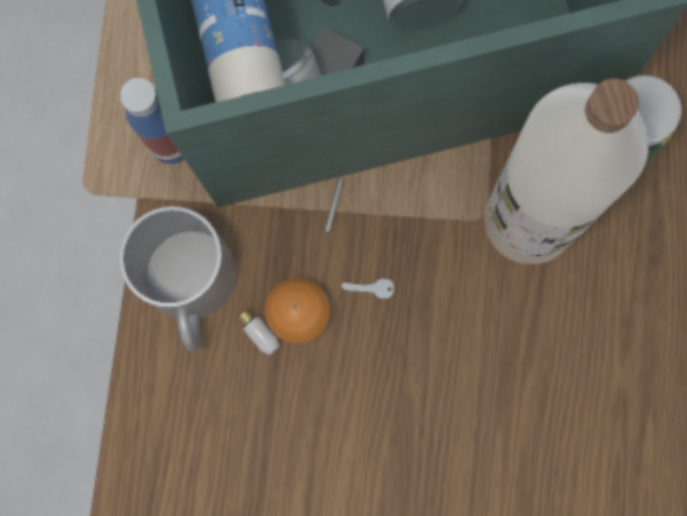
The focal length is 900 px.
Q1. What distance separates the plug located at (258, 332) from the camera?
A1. Around 83.9 cm.

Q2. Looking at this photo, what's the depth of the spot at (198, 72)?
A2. Around 89.0 cm.

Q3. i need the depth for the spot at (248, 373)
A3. Around 85.1 cm.

